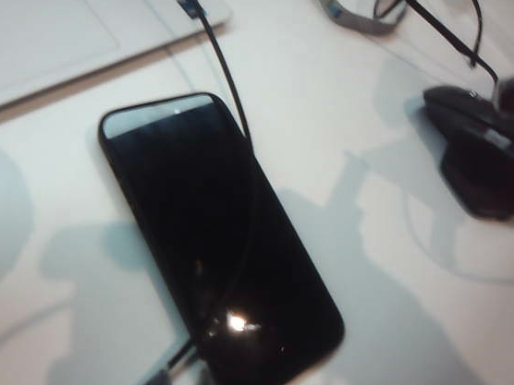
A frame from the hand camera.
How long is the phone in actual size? 0.168 metres
